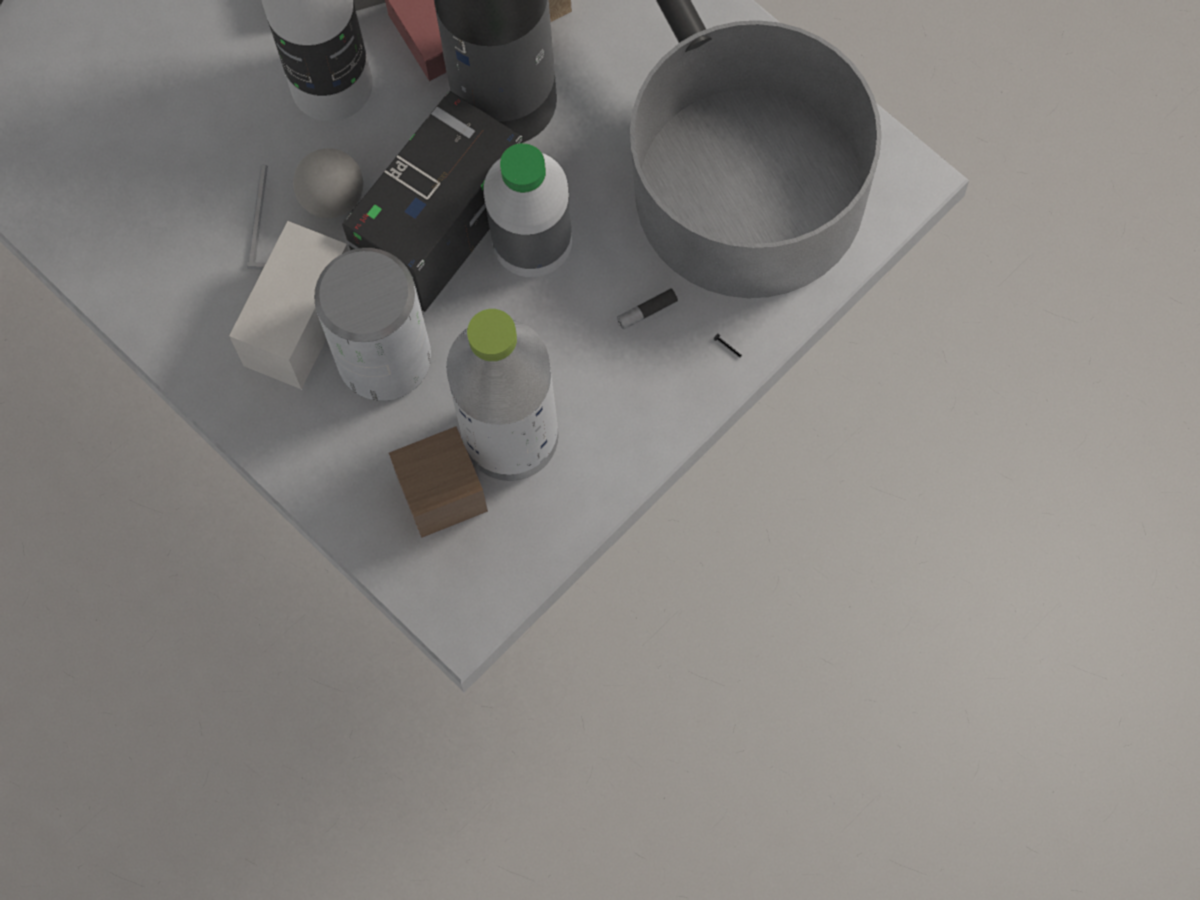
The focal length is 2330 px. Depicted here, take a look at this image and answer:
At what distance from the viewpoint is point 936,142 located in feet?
8.311

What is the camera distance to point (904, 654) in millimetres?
2354

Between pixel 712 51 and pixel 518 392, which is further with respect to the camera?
pixel 712 51

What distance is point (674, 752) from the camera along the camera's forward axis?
2.328 m

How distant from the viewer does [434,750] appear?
233.4cm

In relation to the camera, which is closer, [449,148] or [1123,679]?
[449,148]

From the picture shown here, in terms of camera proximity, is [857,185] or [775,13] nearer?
[857,185]

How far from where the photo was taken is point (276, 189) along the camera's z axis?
1.675 m

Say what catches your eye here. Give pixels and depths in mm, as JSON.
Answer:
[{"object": "battery", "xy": [647, 308], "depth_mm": 1627}, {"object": "block", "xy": [286, 308], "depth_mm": 1582}]

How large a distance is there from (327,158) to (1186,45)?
127.7 cm

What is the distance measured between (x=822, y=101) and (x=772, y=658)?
83.1 centimetres

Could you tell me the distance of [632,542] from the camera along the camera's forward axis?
7.868 ft

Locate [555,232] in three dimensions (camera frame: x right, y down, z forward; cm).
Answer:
(-3.0, -14.9, 159.2)

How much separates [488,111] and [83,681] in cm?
98.1

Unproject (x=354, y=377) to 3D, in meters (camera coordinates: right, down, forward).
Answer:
(-0.167, -0.049, 1.582)

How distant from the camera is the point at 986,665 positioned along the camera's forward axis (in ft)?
7.704

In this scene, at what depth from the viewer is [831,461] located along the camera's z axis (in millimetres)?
2421

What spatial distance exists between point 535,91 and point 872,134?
9.27 inches
